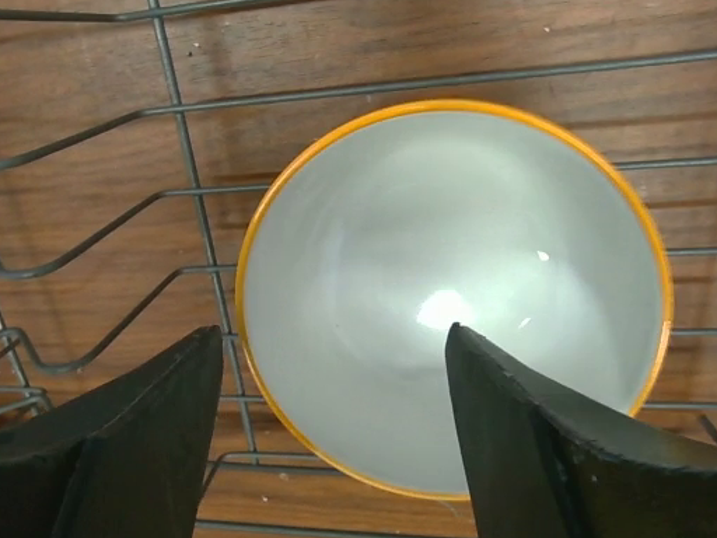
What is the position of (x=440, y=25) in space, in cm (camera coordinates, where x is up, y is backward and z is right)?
(8.0, -18.2, 2.7)

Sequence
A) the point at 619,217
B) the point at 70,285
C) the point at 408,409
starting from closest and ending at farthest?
the point at 619,217, the point at 408,409, the point at 70,285

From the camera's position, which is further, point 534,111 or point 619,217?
point 534,111

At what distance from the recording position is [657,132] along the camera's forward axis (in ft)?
0.613

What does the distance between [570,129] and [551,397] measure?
0.410 ft

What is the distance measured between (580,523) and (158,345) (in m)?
0.222

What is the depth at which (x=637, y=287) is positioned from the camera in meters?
0.138

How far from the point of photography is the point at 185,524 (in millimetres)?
113

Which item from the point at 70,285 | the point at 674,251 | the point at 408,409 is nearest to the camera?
the point at 408,409

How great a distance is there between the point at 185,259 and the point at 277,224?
100mm

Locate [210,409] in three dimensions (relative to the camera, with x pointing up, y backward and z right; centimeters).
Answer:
(-3.5, -13.5, -3.7)

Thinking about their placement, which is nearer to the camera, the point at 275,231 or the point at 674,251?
the point at 275,231

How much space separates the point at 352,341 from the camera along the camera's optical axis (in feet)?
0.574

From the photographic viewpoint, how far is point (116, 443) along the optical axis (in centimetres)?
7.9

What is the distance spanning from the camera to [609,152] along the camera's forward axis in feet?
0.629

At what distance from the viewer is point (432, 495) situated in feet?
0.526

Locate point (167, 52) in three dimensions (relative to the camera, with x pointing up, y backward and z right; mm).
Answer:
(76, -191, -68)

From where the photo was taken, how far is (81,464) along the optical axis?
0.224ft

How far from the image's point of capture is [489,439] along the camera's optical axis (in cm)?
11.0

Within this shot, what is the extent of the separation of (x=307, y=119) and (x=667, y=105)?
121mm

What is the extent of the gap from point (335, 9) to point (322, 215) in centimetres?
7.6

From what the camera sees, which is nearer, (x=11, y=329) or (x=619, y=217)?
(x=619, y=217)

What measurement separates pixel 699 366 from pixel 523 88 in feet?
0.432
